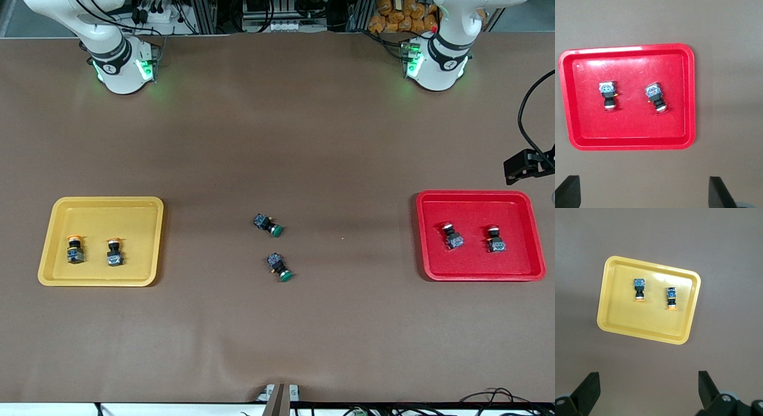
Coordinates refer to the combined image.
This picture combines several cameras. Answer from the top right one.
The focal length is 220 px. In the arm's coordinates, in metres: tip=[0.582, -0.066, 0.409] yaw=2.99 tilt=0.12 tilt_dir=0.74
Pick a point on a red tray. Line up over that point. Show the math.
Red tray: pixel (628, 138)
Where the gripper would land: (666, 103)
Error right in the picture: about -0.103 m
Error up in the picture: about -0.100 m
Picture right, in the arm's axes = (cos(yaw), sin(yaw)) = (cos(2.99), sin(2.99)) = (-0.989, 0.151)
Picture up, in the arm's axes = (-sin(yaw), cos(yaw)) = (-0.151, -0.989)
Move = error right * picture right + error up * picture up = -0.103 * (-0.989, 0.151) + (-0.100) * (-0.151, -0.989) = (0.117, 0.083) m
New position = tip + move = (0.582, -0.066) + (0.117, 0.083) = (0.699, 0.017) m
Length of the move = sqrt(0.117^2 + 0.083^2) = 0.143 m
Already lined up (within 0.02 m)? 0.143 >= 0.02, so no
